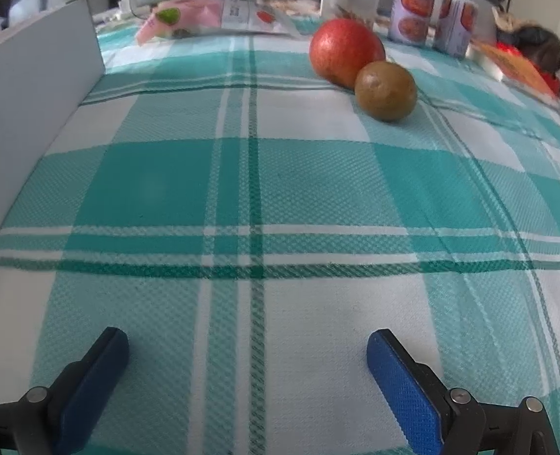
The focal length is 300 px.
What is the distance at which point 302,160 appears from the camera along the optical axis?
18.0cm

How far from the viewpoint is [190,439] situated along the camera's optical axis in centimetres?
8.6

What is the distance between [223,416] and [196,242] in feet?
0.260

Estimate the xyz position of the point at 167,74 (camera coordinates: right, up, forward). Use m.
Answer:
(-0.105, 0.153, 0.255)

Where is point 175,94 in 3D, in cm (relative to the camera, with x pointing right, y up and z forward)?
(-8.5, 11.3, 22.6)

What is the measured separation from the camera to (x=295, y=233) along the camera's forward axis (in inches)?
5.73

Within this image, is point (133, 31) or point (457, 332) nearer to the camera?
point (457, 332)

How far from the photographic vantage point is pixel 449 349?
11.2 cm

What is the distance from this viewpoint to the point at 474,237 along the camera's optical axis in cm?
15.3

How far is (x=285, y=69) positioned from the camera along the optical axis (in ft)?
0.870

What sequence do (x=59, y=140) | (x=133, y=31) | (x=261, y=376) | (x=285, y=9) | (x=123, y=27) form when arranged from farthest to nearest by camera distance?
(x=285, y=9)
(x=123, y=27)
(x=133, y=31)
(x=59, y=140)
(x=261, y=376)

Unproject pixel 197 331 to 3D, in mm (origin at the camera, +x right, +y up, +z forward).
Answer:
(-32, -41, 112)

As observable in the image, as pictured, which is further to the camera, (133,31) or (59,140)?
(133,31)

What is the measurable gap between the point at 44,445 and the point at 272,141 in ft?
0.619

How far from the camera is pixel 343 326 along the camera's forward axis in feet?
0.389

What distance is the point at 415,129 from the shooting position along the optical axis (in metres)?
0.217

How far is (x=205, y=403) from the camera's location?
95 millimetres

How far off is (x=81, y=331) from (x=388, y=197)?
0.564 feet

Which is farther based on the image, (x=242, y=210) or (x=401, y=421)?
(x=242, y=210)

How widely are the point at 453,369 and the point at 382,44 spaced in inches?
9.66

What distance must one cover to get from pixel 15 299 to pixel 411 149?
26.4 cm

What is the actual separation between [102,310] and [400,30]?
0.514 metres

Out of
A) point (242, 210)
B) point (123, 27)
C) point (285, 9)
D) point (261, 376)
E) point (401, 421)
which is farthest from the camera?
point (285, 9)
